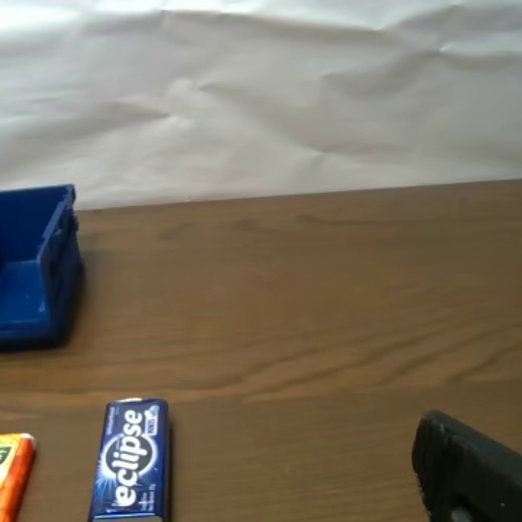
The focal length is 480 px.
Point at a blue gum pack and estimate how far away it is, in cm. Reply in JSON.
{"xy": [131, 463], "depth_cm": 25.8}
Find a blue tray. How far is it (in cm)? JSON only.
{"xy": [9, 306], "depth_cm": 43.2}
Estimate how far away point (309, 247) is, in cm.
50.5
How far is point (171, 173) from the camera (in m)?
0.590
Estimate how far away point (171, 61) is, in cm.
51.7
